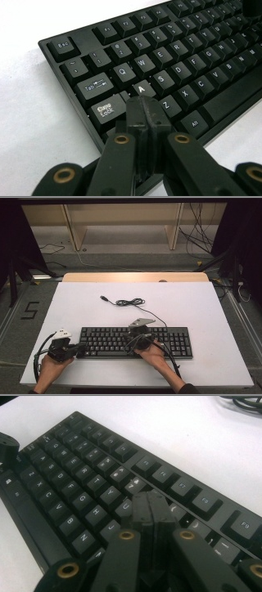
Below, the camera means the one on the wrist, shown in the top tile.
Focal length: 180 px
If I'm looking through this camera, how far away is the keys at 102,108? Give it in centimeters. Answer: approx. 12 centimeters
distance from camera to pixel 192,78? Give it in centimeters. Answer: approx. 15 centimeters
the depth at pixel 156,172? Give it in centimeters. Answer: approx. 8 centimeters
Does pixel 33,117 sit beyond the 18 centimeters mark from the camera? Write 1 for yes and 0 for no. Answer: 0
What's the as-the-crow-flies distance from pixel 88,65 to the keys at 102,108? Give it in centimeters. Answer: approx. 4 centimeters
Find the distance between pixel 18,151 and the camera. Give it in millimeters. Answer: approx. 110 millimeters
